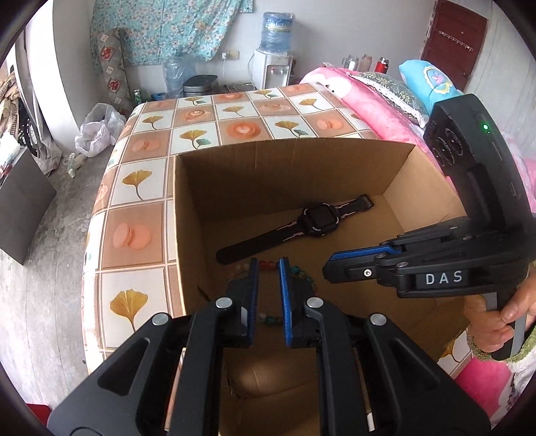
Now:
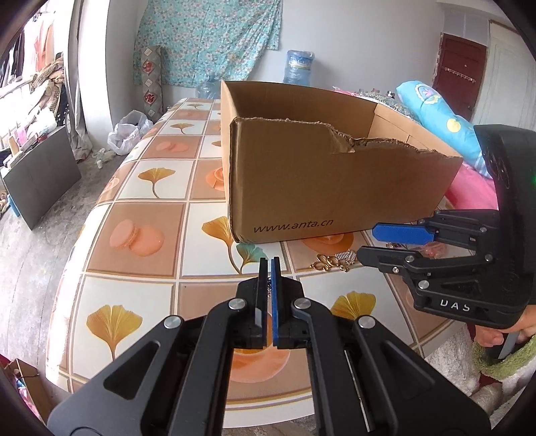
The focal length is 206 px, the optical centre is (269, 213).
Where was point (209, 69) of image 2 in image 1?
[175, 42]
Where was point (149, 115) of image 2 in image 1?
[116, 104]
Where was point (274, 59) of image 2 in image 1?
[249, 23]
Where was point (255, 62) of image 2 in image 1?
[227, 28]
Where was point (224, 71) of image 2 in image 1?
[193, 41]
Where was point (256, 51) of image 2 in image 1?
[228, 16]
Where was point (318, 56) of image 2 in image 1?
[298, 16]
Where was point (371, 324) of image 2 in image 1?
on the gripper
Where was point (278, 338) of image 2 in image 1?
on the gripper
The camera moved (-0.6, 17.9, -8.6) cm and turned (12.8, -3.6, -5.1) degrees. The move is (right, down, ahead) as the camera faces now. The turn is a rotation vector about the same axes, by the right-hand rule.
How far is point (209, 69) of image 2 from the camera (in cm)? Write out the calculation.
In image 1: (175, 42)
Lens distortion: too large to triangulate
Depth ≈ 152.7 cm
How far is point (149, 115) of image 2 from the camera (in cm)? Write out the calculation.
In image 1: (116, 104)
Lens distortion: too large to triangulate
Depth ≈ 147.2 cm
